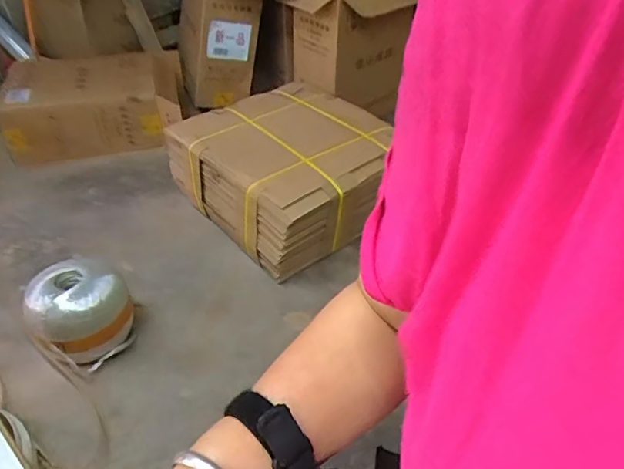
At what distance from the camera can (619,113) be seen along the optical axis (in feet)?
0.52

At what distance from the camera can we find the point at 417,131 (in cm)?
23.0

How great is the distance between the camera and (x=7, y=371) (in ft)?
4.10

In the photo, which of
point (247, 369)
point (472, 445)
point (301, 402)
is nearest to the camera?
point (472, 445)

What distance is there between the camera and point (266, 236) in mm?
1385

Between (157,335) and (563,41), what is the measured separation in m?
1.31

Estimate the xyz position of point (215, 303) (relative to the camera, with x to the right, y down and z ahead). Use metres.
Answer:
(-0.277, 0.198, 1.432)

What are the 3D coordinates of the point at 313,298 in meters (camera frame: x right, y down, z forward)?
(0.005, 0.183, 1.422)

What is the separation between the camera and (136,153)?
6.242 ft

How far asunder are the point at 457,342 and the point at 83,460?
111.0 centimetres

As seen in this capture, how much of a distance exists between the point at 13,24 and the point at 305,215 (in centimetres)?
163.2

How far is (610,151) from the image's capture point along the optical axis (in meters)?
0.16

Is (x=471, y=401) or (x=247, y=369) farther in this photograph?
(x=247, y=369)

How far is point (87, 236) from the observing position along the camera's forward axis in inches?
60.40

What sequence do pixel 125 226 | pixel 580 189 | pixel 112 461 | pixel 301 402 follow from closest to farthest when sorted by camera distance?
pixel 580 189, pixel 301 402, pixel 112 461, pixel 125 226

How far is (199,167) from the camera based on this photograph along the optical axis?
1565 millimetres

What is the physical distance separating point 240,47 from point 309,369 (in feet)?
6.32

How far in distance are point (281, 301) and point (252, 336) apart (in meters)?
0.13

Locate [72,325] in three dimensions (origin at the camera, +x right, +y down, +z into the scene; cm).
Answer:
(-56.3, 21.3, 117.5)

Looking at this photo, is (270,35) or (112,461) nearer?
(112,461)

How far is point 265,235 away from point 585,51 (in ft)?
4.14

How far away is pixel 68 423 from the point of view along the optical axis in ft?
3.68
